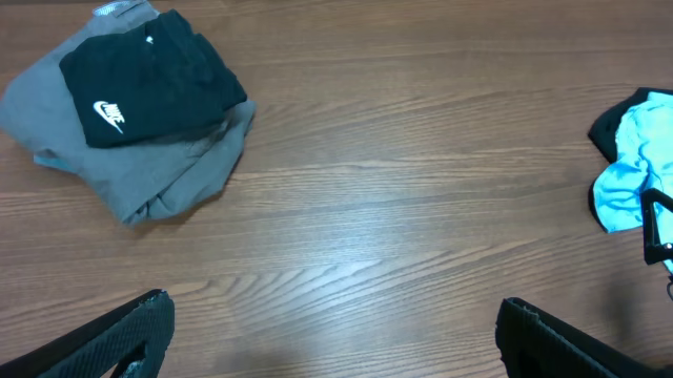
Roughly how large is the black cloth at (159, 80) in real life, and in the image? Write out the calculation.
True size: about 18.2 cm
Edges: (77, 108), (219, 60)
Apparent size = sqrt((219 - 77)^2 + (108 - 60)^2) = 150 px
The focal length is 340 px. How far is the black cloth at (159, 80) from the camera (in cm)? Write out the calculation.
Depth = focal length * true size / apparent size = 340 * 18.2 / 150 = 41.3 cm
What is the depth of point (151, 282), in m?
0.47
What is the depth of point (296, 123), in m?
0.58
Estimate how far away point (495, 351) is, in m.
0.48
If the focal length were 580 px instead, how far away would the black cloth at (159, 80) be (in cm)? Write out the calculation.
Depth = focal length * true size / apparent size = 580 * 18.2 / 150 = 70.4 cm
